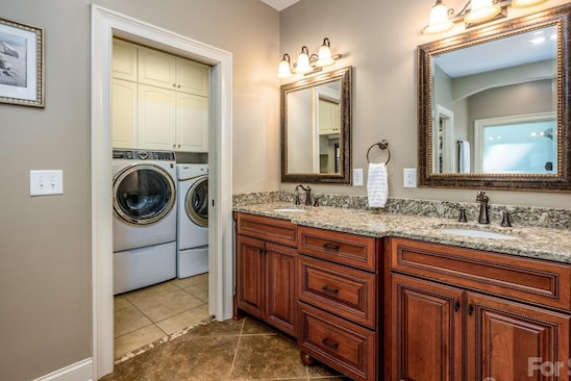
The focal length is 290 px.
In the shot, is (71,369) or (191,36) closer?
(71,369)

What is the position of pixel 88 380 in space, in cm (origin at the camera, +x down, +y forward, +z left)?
(102, 162, 106)

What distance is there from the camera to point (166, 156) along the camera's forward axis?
10.2ft

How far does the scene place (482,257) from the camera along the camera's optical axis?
1.06m

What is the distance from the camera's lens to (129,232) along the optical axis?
111 inches

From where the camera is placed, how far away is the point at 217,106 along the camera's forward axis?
224 cm

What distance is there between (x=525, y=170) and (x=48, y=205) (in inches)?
94.3

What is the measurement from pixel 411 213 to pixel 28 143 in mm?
2058

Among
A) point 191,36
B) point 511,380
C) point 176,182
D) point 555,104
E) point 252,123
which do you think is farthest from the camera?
point 176,182

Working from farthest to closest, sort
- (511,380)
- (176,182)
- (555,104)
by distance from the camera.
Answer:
(176,182)
(555,104)
(511,380)

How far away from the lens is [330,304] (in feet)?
5.03

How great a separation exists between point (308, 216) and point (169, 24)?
5.01 feet

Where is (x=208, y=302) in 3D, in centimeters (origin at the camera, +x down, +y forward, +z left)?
(93, 244, 62)

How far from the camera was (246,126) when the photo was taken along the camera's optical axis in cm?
241

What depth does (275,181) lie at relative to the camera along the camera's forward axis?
266cm

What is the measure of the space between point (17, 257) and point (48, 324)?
1.22ft

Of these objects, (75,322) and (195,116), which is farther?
(195,116)

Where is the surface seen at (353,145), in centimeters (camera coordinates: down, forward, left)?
(-33, 213, -50)

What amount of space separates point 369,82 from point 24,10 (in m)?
1.88

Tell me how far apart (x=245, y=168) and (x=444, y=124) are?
58.0 inches

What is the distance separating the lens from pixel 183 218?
125 inches

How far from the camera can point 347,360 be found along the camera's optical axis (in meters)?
1.46

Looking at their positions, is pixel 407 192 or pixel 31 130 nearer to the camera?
pixel 31 130
